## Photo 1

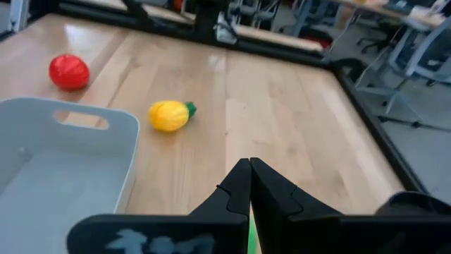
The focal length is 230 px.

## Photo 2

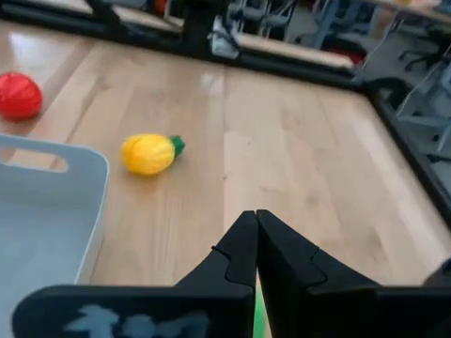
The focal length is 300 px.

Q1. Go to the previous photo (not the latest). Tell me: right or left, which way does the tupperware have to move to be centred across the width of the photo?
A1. Right.

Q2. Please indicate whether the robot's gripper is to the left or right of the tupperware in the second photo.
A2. Right.

